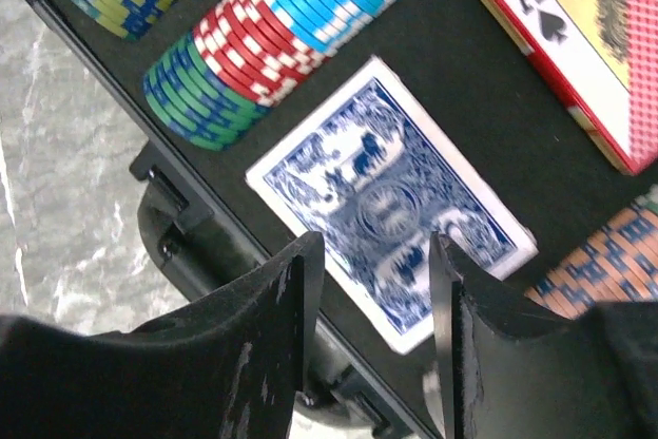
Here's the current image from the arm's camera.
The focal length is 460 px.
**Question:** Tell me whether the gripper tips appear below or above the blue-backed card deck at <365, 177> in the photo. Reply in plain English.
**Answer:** The gripper tips appear below the blue-backed card deck at <365, 177> in the photo.

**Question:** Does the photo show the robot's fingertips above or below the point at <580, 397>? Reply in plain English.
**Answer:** The robot's fingertips appear above the point at <580, 397> in the photo.

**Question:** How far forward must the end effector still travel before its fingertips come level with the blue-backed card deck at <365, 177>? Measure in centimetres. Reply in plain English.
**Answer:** Roughly 2.7 cm ahead of the tips.

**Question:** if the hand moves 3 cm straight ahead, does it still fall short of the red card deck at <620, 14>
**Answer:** yes

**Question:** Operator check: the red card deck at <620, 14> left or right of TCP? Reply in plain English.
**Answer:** Easy: right.

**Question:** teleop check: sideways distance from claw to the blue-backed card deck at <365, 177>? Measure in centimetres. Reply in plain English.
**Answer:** 0.5 cm to the left, more or less.

